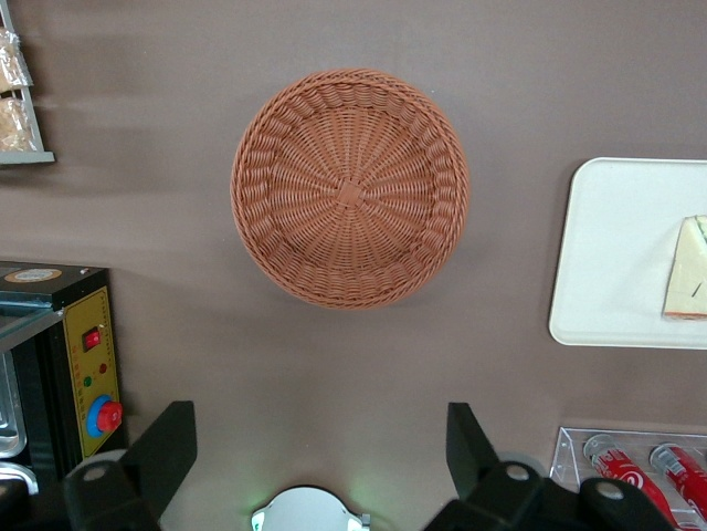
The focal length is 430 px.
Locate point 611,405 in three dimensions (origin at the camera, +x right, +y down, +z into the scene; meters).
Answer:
(0.393, 0.207, 0.657)

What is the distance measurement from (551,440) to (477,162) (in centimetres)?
45.4

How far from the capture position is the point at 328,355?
648 millimetres

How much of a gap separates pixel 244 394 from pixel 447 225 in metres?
0.405

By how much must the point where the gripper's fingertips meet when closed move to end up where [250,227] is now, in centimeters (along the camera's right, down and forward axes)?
(-12.4, -10.8, 38.4)

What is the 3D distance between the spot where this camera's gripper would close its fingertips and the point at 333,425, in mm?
553

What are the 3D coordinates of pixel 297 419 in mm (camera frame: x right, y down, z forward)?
(-94, 236, 681)

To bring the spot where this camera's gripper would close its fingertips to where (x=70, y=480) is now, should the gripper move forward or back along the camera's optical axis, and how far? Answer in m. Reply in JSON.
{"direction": "back", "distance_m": 0.062}

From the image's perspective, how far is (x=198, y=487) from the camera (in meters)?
0.723

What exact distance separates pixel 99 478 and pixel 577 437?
73.0 cm

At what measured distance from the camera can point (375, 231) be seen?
1.900ft

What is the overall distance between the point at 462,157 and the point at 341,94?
0.531 feet

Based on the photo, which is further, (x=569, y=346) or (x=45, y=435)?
(x=569, y=346)

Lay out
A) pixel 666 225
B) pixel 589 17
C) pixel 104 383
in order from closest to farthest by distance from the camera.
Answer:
pixel 589 17, pixel 666 225, pixel 104 383

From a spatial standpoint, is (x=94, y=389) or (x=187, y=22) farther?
(x=94, y=389)

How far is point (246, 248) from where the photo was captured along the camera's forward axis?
54.6cm

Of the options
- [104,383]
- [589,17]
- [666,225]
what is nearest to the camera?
[589,17]

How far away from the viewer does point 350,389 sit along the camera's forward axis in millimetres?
663

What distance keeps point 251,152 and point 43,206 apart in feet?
1.063

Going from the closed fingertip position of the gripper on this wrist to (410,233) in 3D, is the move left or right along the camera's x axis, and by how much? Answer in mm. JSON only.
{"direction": "right", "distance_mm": 84}

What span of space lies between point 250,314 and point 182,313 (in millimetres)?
101

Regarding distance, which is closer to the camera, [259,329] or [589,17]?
[589,17]

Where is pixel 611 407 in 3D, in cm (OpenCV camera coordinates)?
(39.4, 21.1, 65.8)

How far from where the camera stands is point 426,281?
1.804ft

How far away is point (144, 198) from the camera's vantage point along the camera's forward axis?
1.934 feet

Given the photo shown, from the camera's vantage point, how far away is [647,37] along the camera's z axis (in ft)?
1.698

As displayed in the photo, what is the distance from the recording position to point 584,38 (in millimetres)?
519
